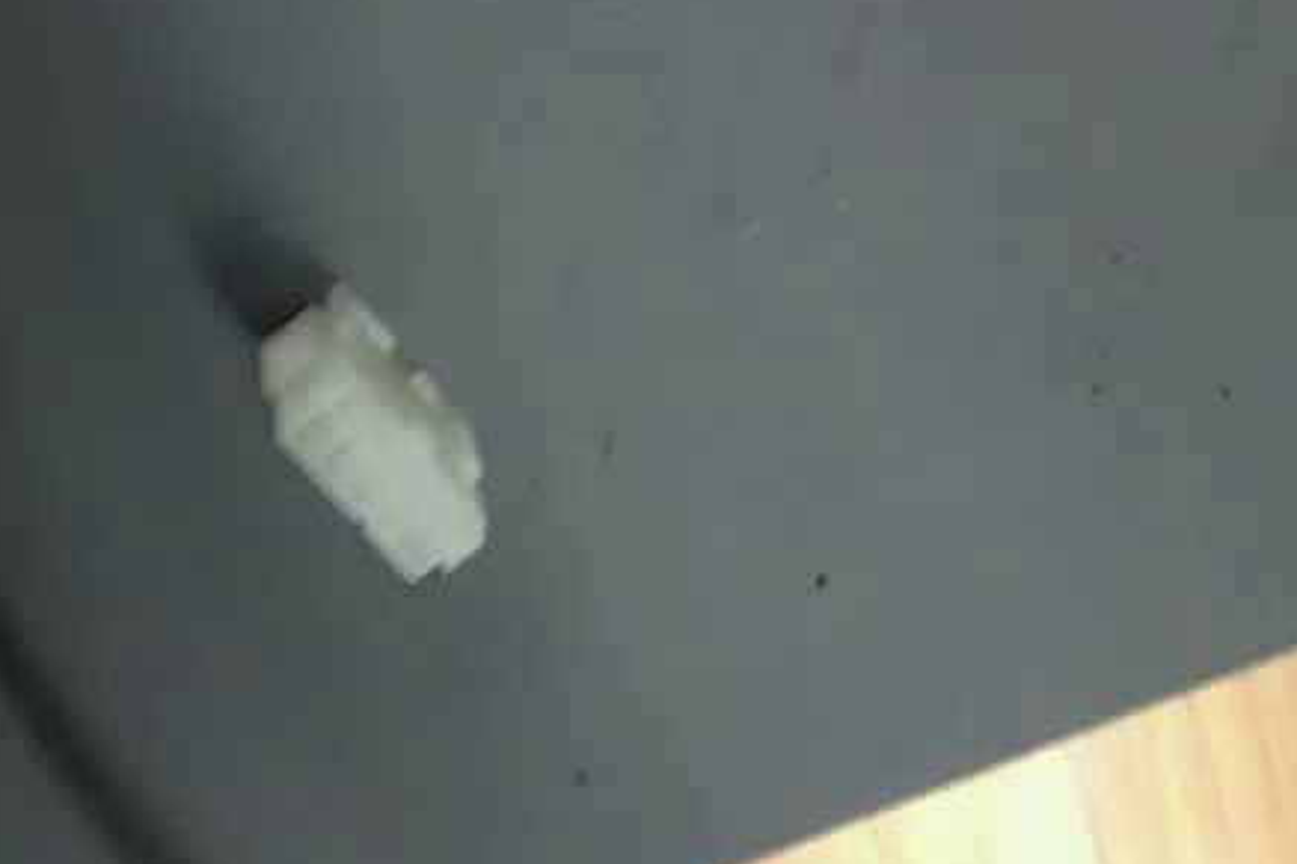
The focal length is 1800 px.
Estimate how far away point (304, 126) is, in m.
0.19
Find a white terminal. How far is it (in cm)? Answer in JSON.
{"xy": [363, 420], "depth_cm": 18.2}
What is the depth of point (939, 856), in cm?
24.5
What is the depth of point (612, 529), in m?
0.22
